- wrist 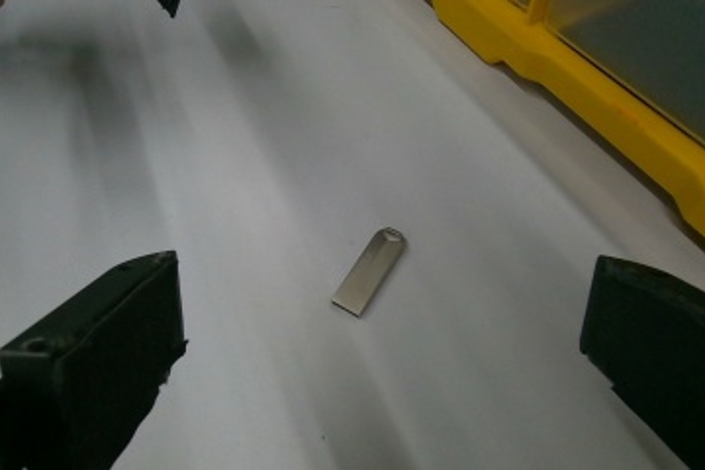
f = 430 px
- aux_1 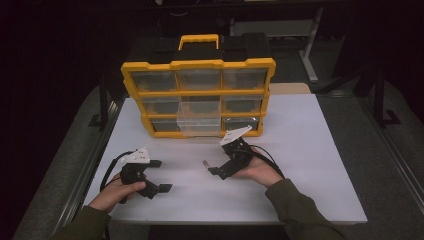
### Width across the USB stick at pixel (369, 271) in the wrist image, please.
~0.5 inches

